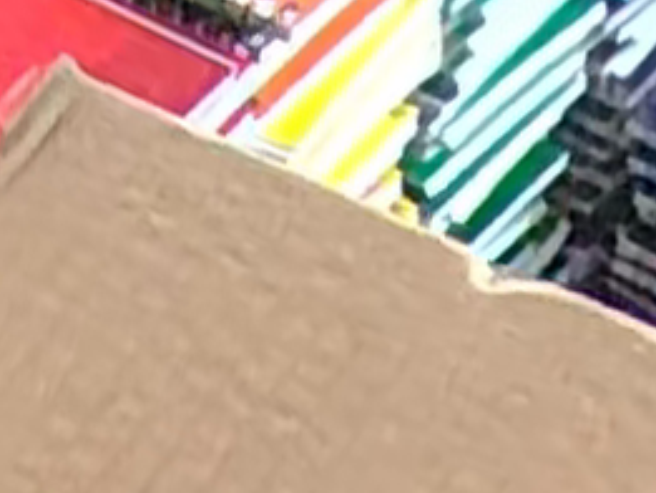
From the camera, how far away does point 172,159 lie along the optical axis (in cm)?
30.9

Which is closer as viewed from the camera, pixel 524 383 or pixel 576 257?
pixel 524 383

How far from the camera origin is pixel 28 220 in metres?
0.31

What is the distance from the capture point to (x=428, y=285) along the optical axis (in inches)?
11.35

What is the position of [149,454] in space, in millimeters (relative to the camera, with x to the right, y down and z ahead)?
(-27, 31, 281)

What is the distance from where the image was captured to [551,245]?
2.202 ft

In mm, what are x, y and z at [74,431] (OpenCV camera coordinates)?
(-38, 28, 285)

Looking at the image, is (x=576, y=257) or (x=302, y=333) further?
(x=576, y=257)

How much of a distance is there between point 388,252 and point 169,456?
0.05 meters

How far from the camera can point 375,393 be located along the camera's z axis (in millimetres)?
281

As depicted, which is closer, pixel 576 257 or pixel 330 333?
pixel 330 333

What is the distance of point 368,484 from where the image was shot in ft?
0.90

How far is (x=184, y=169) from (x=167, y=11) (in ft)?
0.37

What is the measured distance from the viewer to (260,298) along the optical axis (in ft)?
0.96

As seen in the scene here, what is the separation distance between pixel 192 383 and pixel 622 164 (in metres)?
0.37

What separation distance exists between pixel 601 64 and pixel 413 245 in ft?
1.17

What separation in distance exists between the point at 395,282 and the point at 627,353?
3.6 centimetres

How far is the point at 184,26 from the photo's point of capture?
0.41 metres

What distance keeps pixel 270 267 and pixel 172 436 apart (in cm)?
3.2

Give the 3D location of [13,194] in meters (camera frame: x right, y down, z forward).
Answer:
(-0.052, -0.008, 0.309)

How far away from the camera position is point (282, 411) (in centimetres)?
28.2
